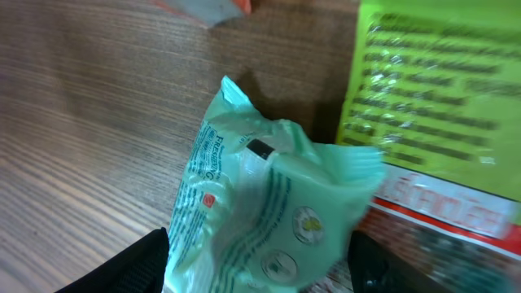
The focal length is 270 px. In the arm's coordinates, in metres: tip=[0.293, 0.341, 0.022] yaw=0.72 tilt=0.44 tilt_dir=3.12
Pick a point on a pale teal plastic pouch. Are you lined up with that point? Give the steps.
Pale teal plastic pouch: pixel (275, 191)
Where the gripper would land: (257, 242)
Error right in the image ≈ 0.007 m
Error up in the image ≈ 0.020 m
Image right, in the arm's axes = (cos(yaw), sin(yaw)) = (cos(0.72), sin(0.72)) = (0.752, 0.659)
Image up, in the arm's axes = (-sin(yaw), cos(yaw)) = (-0.659, 0.752)
Move = error right · image right + error up · image up = 0.007 · (0.752, 0.659) + 0.020 · (-0.659, 0.752) = (-0.008, 0.020) m
New position = tip + move = (0.293, 0.341) + (-0.008, 0.020) = (0.285, 0.361) m
Distance to move = √((-0.008)² + 0.020²) = 0.022 m
Lined up (within 0.02 m)? 0.022 ≥ 0.02, so no
